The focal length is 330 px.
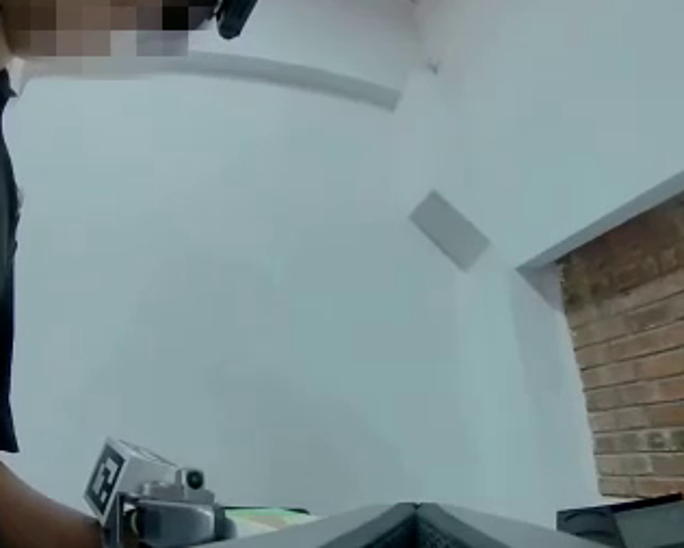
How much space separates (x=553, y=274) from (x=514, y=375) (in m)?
0.346

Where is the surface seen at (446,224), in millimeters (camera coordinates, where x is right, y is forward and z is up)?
(289, 900, 148)

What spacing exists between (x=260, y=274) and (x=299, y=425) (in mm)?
361

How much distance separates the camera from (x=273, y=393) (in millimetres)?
686

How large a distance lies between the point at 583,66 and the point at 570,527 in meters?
1.022

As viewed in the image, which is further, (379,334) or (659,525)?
(379,334)

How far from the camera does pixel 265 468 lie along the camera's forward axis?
60.9cm

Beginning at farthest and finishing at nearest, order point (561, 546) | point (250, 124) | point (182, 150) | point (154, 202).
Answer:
point (250, 124), point (182, 150), point (154, 202), point (561, 546)

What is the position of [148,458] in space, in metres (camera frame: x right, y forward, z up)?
(-0.177, 0.247, -0.147)

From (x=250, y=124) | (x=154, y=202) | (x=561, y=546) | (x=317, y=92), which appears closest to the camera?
(x=561, y=546)

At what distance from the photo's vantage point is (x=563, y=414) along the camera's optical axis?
2.109ft

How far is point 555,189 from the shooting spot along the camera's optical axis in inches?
27.46

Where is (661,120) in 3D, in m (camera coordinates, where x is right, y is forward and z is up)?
(0.585, 0.441, 0.347)

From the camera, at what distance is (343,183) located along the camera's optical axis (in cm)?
98.6

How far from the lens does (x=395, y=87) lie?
115.4cm

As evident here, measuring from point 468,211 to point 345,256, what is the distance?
1.172 ft

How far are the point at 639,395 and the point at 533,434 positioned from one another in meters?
0.283

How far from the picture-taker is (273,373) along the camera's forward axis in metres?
0.705

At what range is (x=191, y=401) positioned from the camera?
0.639 m

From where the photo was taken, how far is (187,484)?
258 mm

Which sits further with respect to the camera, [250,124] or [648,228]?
[250,124]

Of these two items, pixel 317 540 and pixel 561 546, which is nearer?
pixel 561 546

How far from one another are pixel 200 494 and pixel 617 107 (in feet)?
3.159
